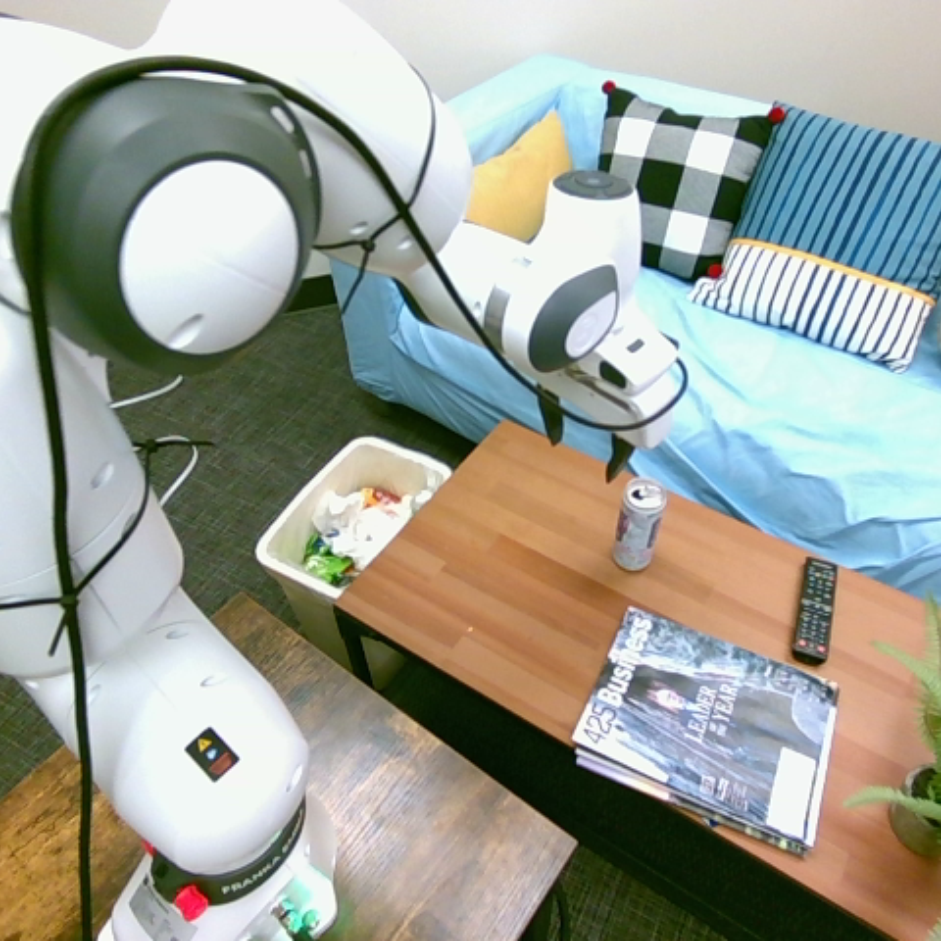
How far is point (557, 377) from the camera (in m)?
0.826
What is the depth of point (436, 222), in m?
0.431
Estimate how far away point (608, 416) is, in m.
0.793
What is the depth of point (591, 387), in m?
0.789
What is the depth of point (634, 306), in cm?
71.9
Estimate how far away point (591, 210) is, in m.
0.622
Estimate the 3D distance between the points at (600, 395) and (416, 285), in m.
0.234
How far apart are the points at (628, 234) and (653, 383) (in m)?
0.150
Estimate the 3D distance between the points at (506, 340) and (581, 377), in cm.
17.9
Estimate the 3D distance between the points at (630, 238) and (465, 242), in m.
0.140
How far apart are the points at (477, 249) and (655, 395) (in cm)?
22.2
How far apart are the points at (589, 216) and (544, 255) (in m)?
0.048
